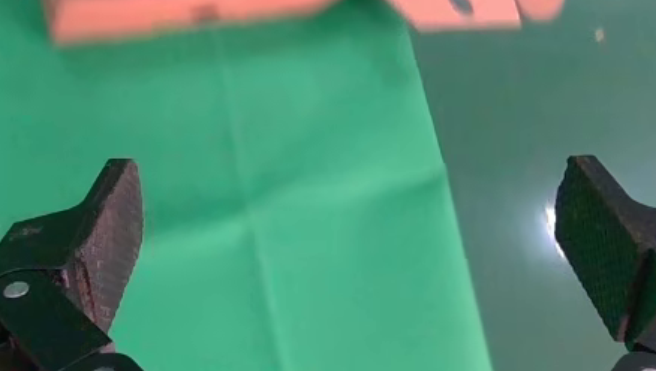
By what amount is the spot at pixel column 426, row 193 deeper than the spot at pixel column 150, row 23? A rough figure will do. approximately 9 cm
If I drew a straight line from the spot at pixel column 190, row 126 to the spot at pixel column 150, row 23, how long would it be? A rough figure will do. approximately 7 cm
What's the distance to the spot at pixel column 345, row 29 from the camera position? A rough figure will do. approximately 45 cm
Are the camera and the spot at pixel column 190, row 126 separated by more than 17 cm? yes
Give me the direct distance from the spot at pixel column 345, row 29 to the spot at pixel column 149, row 102. A rough figure will do. approximately 15 cm
what is distance of the spot at pixel column 149, row 102 to the camera
A rough figure will do. approximately 38 cm
